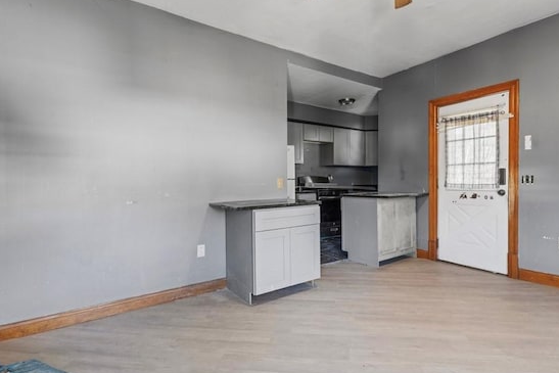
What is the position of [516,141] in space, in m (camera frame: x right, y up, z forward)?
(2.46, 0.47, 3.00)

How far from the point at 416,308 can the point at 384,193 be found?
6.11ft

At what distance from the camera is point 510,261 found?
3.05m

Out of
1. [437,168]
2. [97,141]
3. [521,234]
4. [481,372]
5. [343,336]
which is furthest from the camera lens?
[437,168]

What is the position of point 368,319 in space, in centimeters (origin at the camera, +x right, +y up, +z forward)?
(66, -99, 221)

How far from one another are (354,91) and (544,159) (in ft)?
8.59

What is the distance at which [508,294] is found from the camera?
259 cm

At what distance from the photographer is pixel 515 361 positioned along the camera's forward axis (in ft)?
5.29

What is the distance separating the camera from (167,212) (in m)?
2.69

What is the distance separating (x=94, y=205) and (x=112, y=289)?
67 centimetres

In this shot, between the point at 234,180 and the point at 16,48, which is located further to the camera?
the point at 234,180

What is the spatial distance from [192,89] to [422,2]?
214 cm

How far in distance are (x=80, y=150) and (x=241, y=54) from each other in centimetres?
174

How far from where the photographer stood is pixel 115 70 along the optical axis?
2.47 m

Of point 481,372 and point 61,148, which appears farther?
point 61,148

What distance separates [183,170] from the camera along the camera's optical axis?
9.07 ft

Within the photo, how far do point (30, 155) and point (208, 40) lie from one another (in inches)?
69.3

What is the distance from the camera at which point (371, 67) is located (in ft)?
13.2

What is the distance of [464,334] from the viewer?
192 cm

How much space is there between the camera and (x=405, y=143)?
4167mm

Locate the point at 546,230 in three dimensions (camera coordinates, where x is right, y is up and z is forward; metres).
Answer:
(2.59, -0.43, 2.79)

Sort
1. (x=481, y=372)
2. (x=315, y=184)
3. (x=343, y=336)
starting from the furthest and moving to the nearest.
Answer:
(x=315, y=184) → (x=343, y=336) → (x=481, y=372)

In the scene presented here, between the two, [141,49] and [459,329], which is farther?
[141,49]
